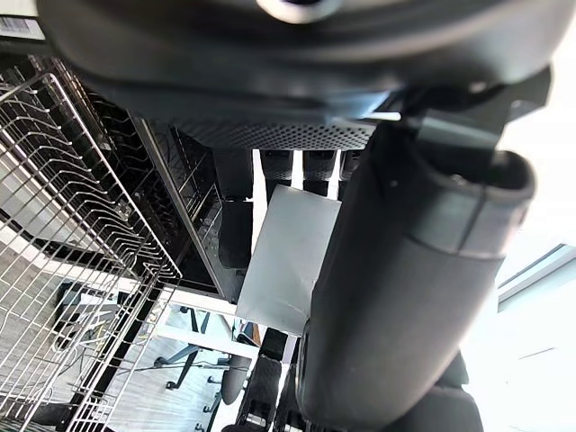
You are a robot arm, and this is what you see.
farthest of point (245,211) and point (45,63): point (45,63)
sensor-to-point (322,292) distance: 2.4 in
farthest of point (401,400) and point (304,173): point (304,173)
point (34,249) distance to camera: 26.1 in
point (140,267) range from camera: 24.2 in
